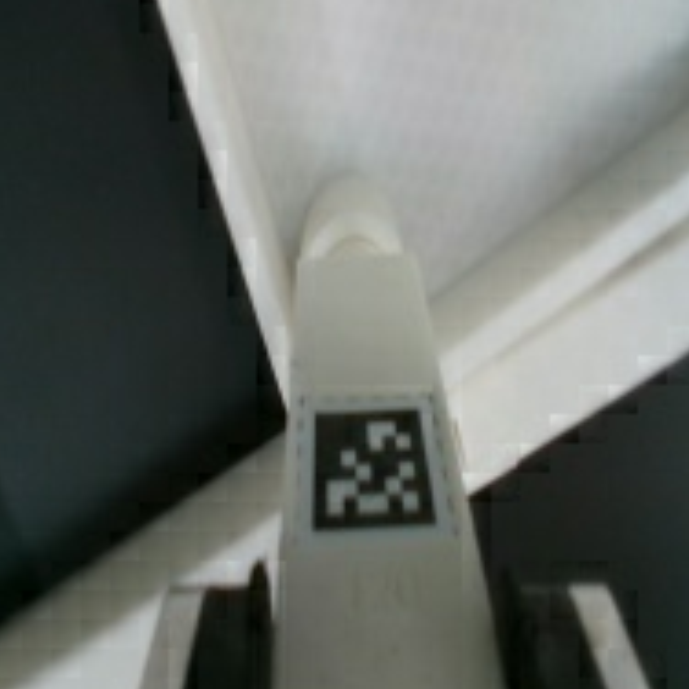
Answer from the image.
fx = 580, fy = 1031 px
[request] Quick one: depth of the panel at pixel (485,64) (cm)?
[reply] roughly 17.7 cm
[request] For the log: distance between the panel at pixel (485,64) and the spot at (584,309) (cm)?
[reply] roughly 5.1 cm
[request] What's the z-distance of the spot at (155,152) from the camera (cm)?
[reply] roughly 18.1 cm
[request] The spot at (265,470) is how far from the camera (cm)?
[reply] roughly 19.9 cm
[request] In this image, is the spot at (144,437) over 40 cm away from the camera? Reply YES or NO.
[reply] NO
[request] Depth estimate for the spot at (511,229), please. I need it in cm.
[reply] roughly 19.0 cm
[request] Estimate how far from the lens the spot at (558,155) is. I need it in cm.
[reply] roughly 18.4 cm
